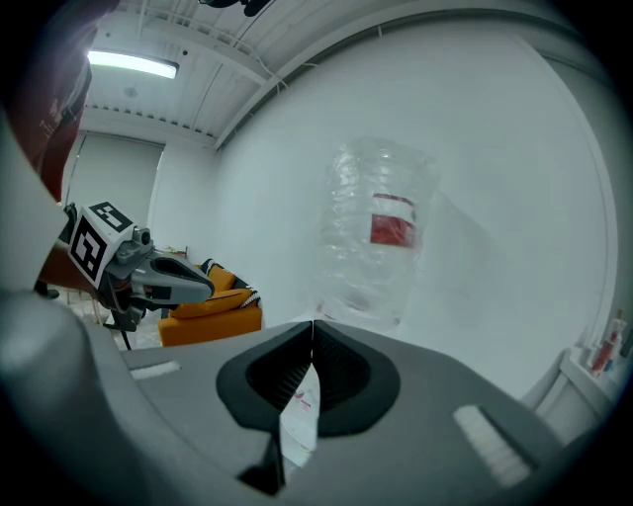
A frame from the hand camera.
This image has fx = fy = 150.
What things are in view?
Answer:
A large clear bottle-like container, an orange sofa, a gripper, a robot arm with black-and-white markers, a ceiling light and a white wall are in view.
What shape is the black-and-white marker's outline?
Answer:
Square
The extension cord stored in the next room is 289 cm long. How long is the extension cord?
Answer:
The extension cord is 289 cm long.
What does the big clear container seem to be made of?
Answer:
It seems to be made of thin transparent plastic.
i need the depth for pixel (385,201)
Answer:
295 millimetres
